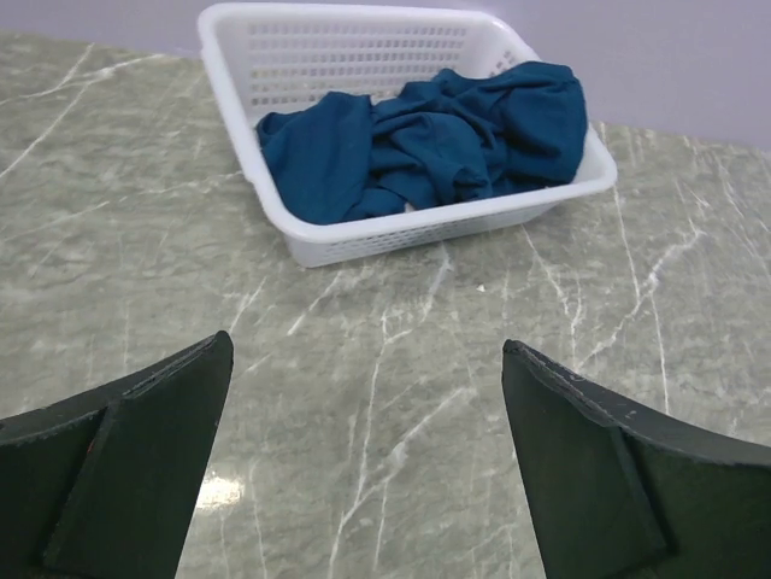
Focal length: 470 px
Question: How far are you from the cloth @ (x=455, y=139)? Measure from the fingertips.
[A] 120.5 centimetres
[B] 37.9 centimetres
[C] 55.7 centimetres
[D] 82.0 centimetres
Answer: [B]

